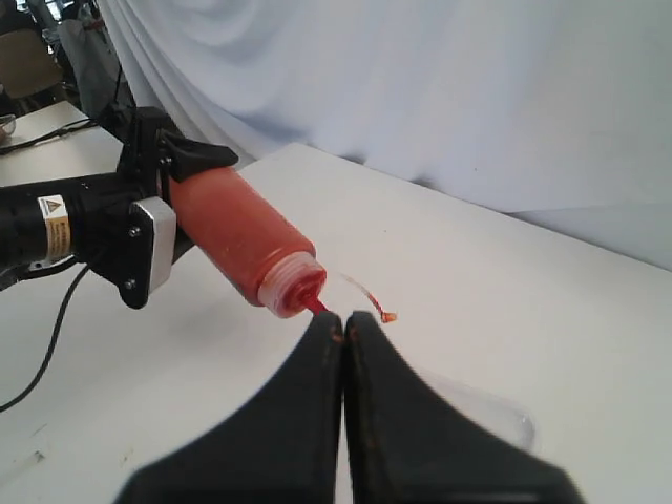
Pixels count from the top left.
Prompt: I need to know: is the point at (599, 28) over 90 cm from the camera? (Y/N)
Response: N

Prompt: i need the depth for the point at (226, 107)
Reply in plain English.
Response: The point at (226, 107) has a depth from the camera of 130.5 cm.

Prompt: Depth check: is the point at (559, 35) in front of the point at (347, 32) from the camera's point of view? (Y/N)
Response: Y

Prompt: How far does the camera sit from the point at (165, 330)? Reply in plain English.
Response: The point at (165, 330) sits 70.2 cm from the camera.

